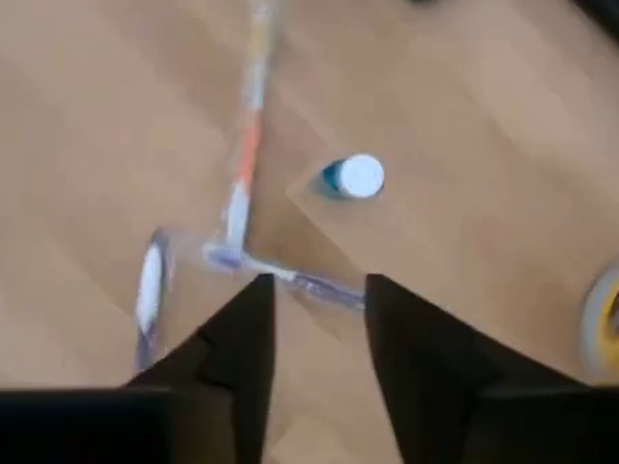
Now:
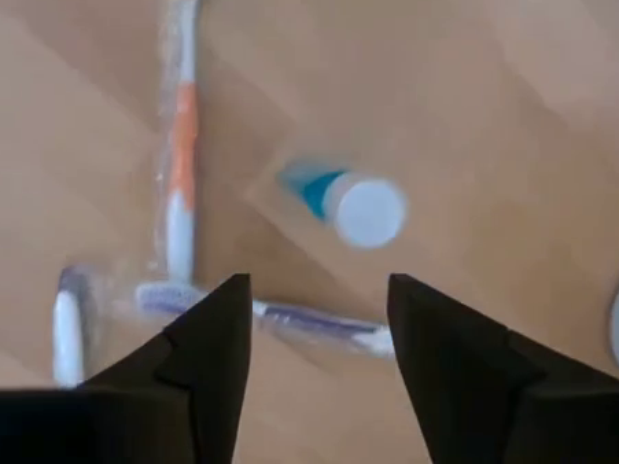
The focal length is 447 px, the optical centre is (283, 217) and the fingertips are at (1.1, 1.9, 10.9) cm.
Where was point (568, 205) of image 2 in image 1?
[537, 224]
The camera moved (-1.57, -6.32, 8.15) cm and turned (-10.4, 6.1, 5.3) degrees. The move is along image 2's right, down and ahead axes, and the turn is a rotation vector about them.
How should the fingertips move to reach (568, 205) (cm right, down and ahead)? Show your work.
Match in image 1: (537, 224)
Lens distortion: small
With the camera's turn undone = (537, 224) rotated by (10.4, -6.1, -5.3) degrees = (477, 123)
Parallax in x = 477 − 568 = -91 px
Pixels from centre = 477 − 283 = 194 px
Depth = (focal length × move right − pixels from centre × move ahead) ÷ parallax = (447 × (-1.57) − 194 × 8.15) ÷ (-91) = (-701.79 − 1581.1) ÷ (-91) = -2282.89 ÷ (-91) = 25.1 cm
Right of the camera ≈ 16.2 cm
Down from the camera ≈ -0.7 cm
From the fingertips = (right, down, depth) − fingertips = (16.2, -0.7, 25.1) − (1.1, 1.9, 10.9) = (15.1, -2.6, 14.2) cm
If I closed now, would that point be between the fingertips? no
